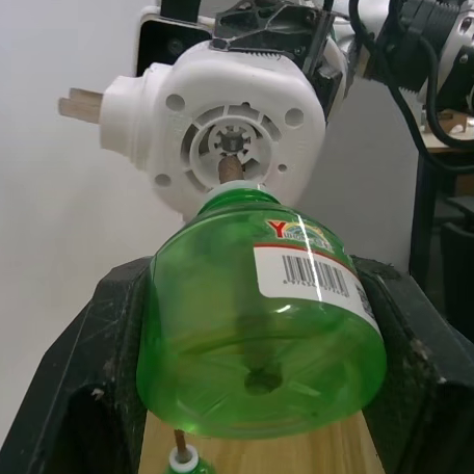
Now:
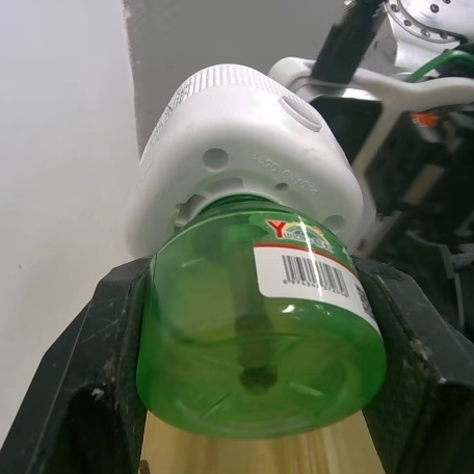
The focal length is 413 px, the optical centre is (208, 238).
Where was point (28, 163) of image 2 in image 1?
[71, 148]
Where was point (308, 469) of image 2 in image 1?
[343, 449]
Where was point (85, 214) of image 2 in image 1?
[124, 200]
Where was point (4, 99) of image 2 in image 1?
[50, 86]
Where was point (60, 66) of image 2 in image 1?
[100, 56]
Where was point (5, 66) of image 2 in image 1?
[50, 55]
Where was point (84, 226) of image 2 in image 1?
[123, 211]
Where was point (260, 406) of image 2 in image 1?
on the gripper
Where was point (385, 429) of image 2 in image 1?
on the gripper
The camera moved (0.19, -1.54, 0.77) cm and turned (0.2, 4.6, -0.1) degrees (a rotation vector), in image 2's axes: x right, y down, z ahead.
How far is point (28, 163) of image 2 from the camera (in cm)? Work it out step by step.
Same point in image 1: (71, 148)
Lens distortion: small
Without the rotation = (71, 148) rotated by (-0.2, -4.6, 0.1) degrees = (33, 146)
Disparity in y = 146 − 163 = -17 px
Pixels from centre = 146 − 238 = -92 px
Depth = (focal length × move down − pixels from centre × move ahead) / disparity = (413 × (-1.54) − (-92) × 0.77) / (-17) = (-636.02 − (-70.84)) / (-17) = -565.18 / (-17) = 33.2 cm
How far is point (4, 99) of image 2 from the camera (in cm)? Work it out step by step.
Same point in image 1: (50, 86)
Lens distortion: small
Without the rotation = (50, 86) rotated by (-0.2, -4.6, 0.1) degrees = (11, 82)
Disparity in y = 82 − 99 = -17 px
Pixels from centre = 82 − 238 = -156 px
Depth = (focal length × move down − pixels from centre × move ahead) / disparity = (413 × (-1.54) − (-156) × 0.77) / (-17) = (-636.02 − (-120.12)) / (-17) = -515.9 / (-17) = 30.3 cm
